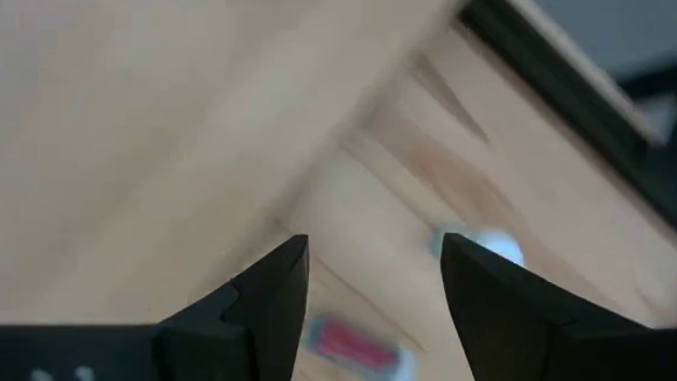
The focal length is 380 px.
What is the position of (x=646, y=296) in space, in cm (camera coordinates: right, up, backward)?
(21.4, -7.4, -26.0)

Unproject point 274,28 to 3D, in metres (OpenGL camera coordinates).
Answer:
(-0.031, 0.079, -0.184)

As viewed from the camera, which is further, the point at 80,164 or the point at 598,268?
the point at 598,268

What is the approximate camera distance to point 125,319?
0.18 m

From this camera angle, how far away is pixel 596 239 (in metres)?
0.26

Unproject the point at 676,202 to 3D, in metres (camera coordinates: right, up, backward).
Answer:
(0.220, -0.008, -0.243)

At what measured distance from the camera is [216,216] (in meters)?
0.18

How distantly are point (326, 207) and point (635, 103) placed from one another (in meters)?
0.24

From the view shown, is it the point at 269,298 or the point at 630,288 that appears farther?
the point at 630,288

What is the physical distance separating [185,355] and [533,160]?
256mm

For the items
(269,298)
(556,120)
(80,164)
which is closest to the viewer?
(269,298)

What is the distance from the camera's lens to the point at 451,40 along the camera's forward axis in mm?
241

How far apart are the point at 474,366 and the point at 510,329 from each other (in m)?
0.02

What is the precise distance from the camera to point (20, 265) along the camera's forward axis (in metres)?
0.17

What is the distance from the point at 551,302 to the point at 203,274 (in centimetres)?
15.7

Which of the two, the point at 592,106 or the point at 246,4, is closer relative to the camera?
the point at 246,4

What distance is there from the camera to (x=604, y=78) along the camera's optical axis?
0.24 meters

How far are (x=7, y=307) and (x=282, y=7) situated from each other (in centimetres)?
18.9

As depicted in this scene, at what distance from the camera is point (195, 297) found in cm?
18.3

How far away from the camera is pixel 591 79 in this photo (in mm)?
234

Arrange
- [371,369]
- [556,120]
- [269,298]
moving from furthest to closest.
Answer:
1. [556,120]
2. [371,369]
3. [269,298]

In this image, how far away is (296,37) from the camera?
18.6cm

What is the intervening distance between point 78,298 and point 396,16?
0.674 ft
